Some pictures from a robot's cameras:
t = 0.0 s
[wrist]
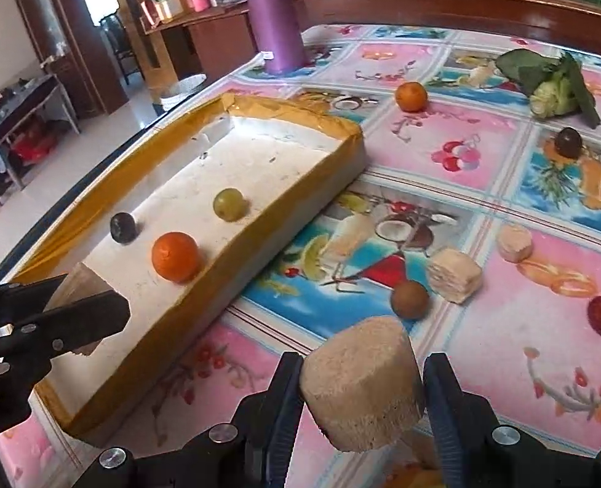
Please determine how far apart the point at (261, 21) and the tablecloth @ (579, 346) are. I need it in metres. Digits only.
0.533
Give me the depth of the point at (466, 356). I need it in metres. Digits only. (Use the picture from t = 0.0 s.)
0.175
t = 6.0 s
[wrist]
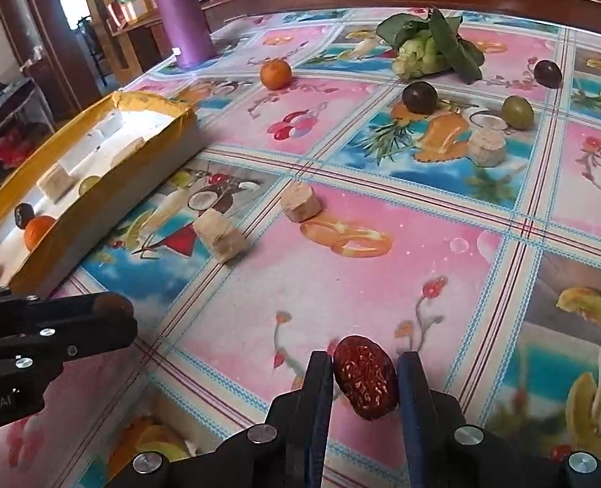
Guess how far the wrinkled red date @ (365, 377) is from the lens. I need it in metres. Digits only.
0.113
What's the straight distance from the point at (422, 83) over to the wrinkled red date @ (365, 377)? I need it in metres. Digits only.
0.238
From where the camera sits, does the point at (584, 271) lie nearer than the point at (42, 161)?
yes
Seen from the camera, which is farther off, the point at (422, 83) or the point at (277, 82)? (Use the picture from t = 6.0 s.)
point at (277, 82)
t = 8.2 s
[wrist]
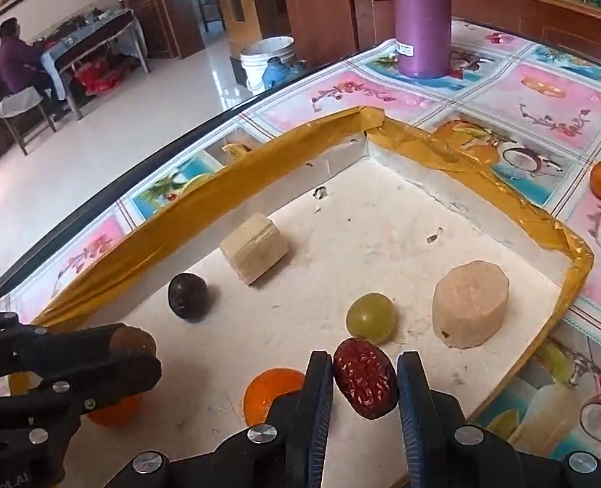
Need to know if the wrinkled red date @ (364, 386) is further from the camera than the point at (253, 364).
no
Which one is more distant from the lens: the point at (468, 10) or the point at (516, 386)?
point at (468, 10)
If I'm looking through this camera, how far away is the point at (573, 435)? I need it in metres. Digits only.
0.125
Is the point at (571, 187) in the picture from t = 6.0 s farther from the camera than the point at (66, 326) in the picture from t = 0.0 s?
yes
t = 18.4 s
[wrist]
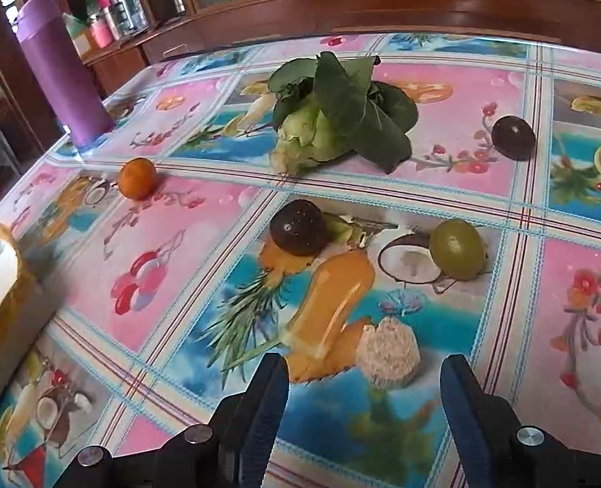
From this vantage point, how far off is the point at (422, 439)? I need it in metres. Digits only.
0.114
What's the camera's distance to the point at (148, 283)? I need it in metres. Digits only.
0.208
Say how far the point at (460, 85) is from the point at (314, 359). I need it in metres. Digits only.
0.218
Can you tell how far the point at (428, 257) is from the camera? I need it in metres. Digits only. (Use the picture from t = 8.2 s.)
0.210
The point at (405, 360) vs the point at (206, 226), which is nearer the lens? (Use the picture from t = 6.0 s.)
point at (405, 360)
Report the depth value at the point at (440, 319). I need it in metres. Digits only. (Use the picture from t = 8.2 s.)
0.165
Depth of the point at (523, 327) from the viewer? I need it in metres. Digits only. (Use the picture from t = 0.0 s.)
0.174
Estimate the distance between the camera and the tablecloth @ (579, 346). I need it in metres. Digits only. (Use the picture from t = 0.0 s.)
0.155
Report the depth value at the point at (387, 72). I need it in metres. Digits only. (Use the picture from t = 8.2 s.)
0.402
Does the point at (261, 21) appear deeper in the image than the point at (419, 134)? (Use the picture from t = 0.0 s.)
yes
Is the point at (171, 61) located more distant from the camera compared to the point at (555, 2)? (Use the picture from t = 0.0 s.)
yes
